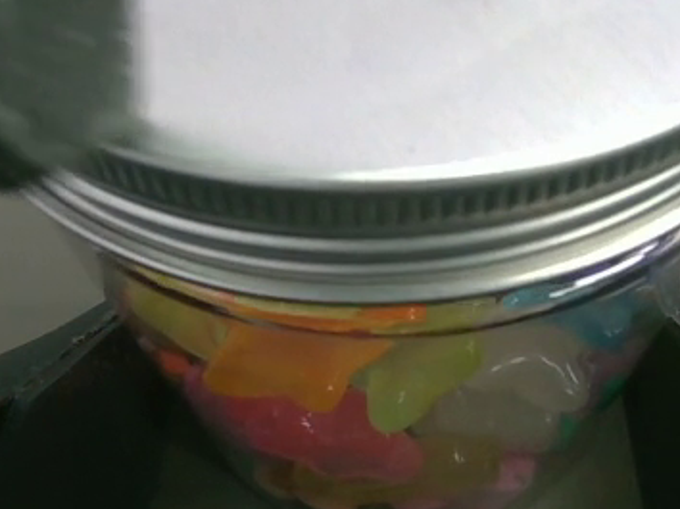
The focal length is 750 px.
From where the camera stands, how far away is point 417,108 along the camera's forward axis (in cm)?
4.6

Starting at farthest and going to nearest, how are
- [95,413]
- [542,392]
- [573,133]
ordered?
[95,413]
[542,392]
[573,133]

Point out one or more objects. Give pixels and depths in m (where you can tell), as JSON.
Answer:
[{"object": "candies", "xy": [323, 379], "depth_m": 0.078}, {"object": "clear round jar", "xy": [400, 408]}]

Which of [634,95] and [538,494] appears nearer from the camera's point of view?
[634,95]

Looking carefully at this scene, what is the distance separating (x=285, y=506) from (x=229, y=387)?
0.05 metres

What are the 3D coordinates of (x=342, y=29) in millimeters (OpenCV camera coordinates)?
(0, -15, 49)

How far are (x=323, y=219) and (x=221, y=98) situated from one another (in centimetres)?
1.0

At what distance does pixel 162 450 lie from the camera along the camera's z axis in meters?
0.14

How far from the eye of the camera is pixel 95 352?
0.354 ft

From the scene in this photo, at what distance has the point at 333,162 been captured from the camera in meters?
0.04

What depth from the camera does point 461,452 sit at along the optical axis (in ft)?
0.32

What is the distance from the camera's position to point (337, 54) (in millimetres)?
49

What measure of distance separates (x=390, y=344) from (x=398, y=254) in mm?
22

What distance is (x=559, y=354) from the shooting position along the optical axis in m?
0.08

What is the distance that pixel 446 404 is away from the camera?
0.08 m

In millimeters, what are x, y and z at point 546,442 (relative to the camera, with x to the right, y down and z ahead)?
(28, 26, 103)

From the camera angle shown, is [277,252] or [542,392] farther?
[542,392]
